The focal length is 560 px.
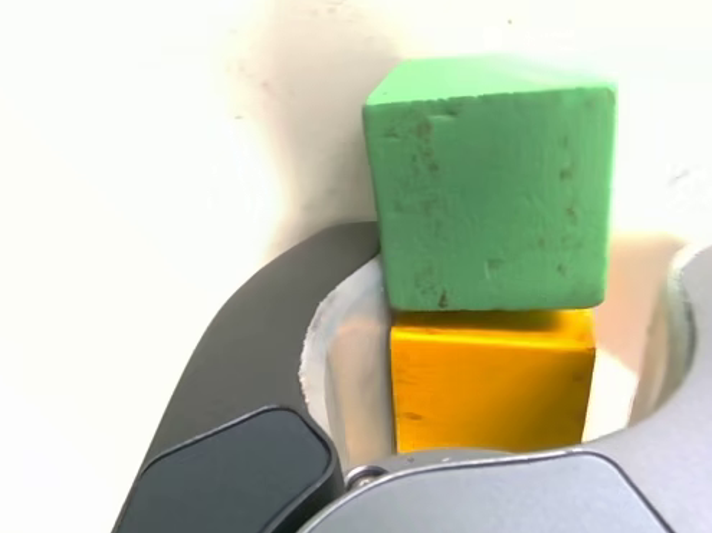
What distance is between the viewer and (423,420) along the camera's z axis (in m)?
0.111

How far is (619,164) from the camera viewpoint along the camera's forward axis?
0.408 feet

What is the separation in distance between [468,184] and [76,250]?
13.4 cm

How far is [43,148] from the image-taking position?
0.158m

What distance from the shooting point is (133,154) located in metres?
0.153

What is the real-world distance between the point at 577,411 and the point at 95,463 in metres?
0.198

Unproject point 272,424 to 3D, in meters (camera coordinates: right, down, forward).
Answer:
(-0.011, 0.020, 0.072)

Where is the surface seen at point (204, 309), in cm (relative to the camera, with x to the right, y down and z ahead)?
(-4.6, 1.3, 17.3)

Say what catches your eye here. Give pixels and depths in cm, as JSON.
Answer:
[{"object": "yellow cube", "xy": [494, 379], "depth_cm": 10.2}]

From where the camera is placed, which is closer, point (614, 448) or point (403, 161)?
point (614, 448)

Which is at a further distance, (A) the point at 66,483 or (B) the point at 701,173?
(A) the point at 66,483

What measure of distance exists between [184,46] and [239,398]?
94 mm

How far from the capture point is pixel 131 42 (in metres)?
0.138

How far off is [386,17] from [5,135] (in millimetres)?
111

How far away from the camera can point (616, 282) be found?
139 mm

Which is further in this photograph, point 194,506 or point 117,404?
point 117,404

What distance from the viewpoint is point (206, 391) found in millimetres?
80

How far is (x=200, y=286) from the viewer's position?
169mm
